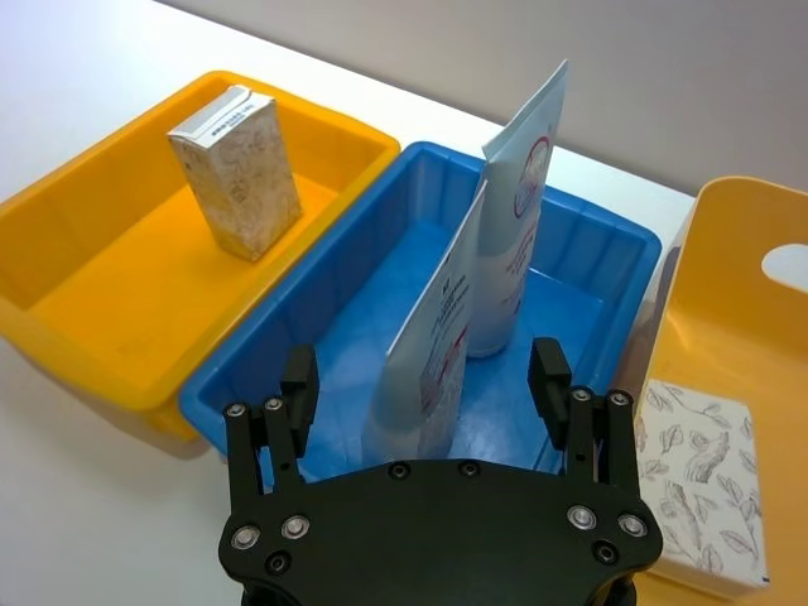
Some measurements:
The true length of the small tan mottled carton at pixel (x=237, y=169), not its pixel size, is 10 centimetres.
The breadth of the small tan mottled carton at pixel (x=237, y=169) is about 7 centimetres.
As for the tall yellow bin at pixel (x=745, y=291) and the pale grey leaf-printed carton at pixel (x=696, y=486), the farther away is the tall yellow bin.
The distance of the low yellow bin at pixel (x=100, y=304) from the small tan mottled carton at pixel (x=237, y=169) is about 14 centimetres.
